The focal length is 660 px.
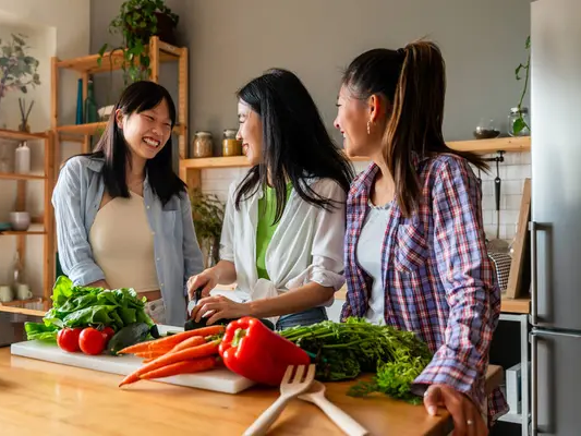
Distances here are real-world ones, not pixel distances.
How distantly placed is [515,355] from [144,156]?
2.06 meters

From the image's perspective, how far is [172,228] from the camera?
240cm

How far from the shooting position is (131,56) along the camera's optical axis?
4.35 meters

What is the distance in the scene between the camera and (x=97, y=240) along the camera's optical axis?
2252 mm

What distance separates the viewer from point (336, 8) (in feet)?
13.3

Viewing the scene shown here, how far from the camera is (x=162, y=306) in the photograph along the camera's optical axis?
2.30 meters

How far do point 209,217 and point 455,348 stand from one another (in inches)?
123

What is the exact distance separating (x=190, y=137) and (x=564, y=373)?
2.87 meters

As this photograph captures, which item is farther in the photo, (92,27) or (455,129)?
(92,27)

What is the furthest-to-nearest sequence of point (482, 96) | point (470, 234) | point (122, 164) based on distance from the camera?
point (482, 96), point (122, 164), point (470, 234)

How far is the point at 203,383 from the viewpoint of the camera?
3.92 feet

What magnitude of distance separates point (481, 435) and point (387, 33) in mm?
3140

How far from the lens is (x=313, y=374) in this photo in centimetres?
114

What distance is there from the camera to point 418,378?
111cm

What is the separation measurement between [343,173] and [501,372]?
2.30 ft

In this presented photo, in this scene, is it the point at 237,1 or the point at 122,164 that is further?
the point at 237,1

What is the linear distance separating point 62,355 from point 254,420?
1.83 ft

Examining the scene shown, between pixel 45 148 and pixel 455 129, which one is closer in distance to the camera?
pixel 455 129

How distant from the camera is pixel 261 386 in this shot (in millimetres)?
1214

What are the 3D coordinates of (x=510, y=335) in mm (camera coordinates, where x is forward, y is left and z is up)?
(3274, -1081, -576)

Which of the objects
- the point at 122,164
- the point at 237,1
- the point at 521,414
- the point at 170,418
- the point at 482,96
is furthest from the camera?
the point at 237,1

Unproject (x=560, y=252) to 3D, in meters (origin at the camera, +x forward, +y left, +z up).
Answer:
(2.59, -1.05, -0.13)

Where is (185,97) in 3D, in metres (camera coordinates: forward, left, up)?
(4.50, 0.71, 0.82)
